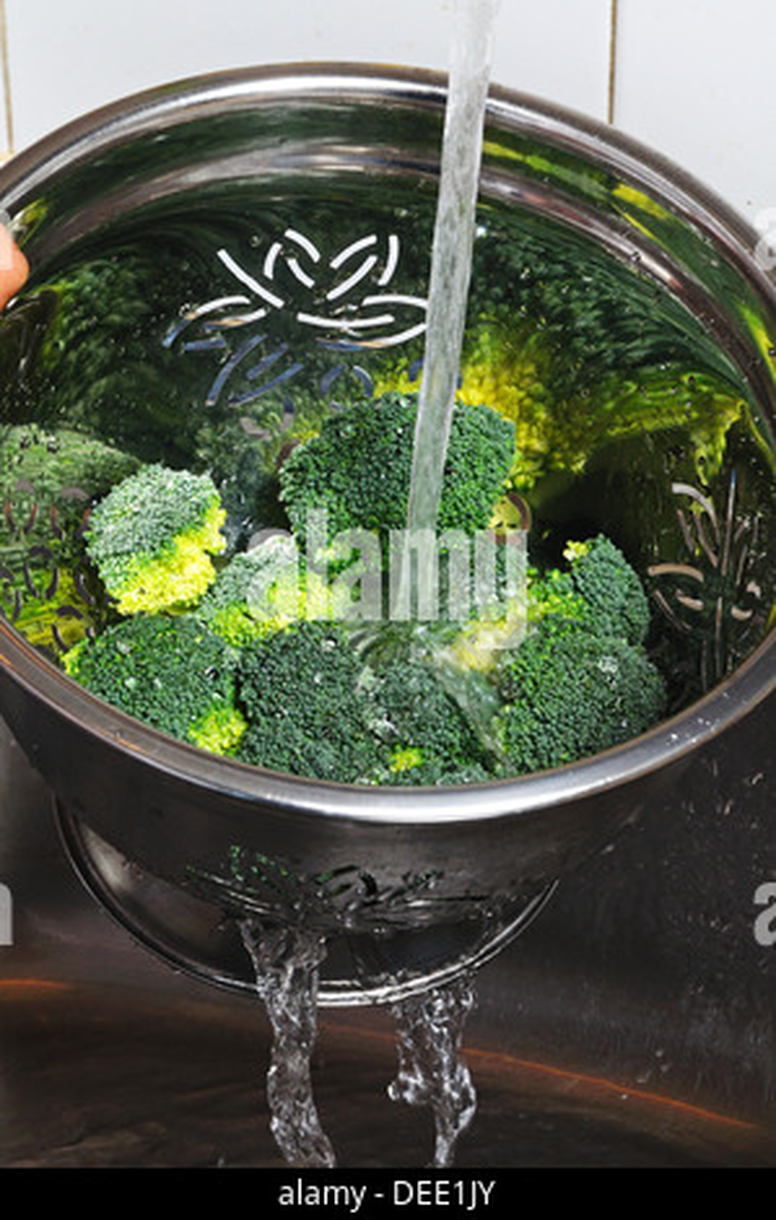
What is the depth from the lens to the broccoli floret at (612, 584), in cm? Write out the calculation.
Edge pixels: (577, 542), (641, 645)
Physical size across the line of sight ≈ 3.4 cm
Size in pixels = √((641 − 577)² + (645 − 542)²) = 121 px
Focal length ≈ 2930 px
Distance = focal length × physical size ÷ size in pixels = 2930 × 3.4 ÷ 121 = 82.3 cm
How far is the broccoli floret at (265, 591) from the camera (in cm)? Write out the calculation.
Edge pixels: (195, 617), (303, 553)
Physical size across the line of sight ≈ 3.5 cm
Size in pixels = √((303 − 195)² + (617 − 553)²) = 126 px
Distance = focal length × physical size ÷ size in pixels = 2930 × 3.5 ÷ 126 = 81.4 cm
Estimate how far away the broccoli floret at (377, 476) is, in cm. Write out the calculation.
Edge pixels: (278, 473), (514, 457)
Physical size across the line of sight ≈ 6.6 cm
Size in pixels = √((514 − 278)² + (473 − 457)²) = 237 px
Distance = focal length × physical size ÷ size in pixels = 2930 × 6.6 ÷ 237 = 81.6 cm
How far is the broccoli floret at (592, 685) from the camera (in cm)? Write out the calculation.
Edge pixels: (498, 695), (665, 695)
Physical size across the line of sight ≈ 4.5 cm
Size in pixels = 665 − 498 = 167 px
Distance = focal length × physical size ÷ size in pixels = 2930 × 4.5 ÷ 167 = 79.0 cm
